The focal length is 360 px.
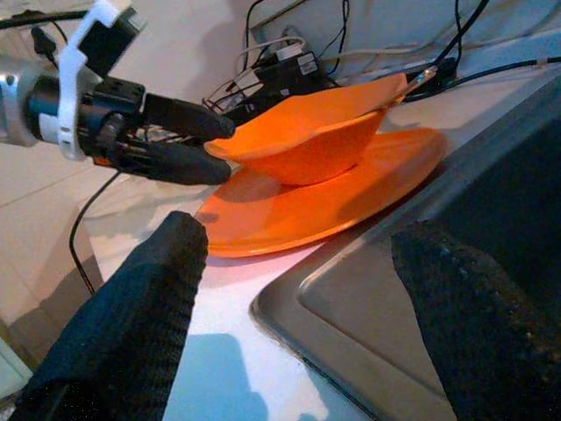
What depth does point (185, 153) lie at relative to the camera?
0.796 feet

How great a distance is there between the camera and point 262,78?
0.710m

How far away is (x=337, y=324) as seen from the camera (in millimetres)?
173

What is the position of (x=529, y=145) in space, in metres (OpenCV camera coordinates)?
(0.208, -0.052, 0.291)

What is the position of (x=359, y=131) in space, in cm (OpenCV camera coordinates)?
(6.2, -5.9, 27.3)

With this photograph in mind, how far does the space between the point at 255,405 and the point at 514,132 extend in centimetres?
30.1

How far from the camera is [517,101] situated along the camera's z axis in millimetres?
357

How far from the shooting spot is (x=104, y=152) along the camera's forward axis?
0.786 ft

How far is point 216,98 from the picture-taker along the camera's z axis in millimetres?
790

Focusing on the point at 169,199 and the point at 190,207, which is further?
the point at 169,199

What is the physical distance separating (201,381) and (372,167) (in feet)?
0.719

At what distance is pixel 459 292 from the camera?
0.072 metres

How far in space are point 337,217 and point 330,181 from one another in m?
0.073

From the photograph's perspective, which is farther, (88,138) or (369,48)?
(369,48)

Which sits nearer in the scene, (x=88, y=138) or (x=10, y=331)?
(x=88, y=138)

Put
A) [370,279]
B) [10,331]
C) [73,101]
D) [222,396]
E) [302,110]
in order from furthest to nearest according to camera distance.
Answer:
[10,331] → [302,110] → [73,101] → [370,279] → [222,396]

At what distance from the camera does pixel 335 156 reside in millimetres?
286

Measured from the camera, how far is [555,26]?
408 millimetres

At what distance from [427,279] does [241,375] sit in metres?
0.118

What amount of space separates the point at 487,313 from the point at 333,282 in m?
0.139

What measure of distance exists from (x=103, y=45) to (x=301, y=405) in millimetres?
235

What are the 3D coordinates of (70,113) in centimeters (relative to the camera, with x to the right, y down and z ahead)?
(-14.2, -6.3, 23.5)

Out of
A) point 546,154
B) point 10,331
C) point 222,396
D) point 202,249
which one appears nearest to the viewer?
point 202,249
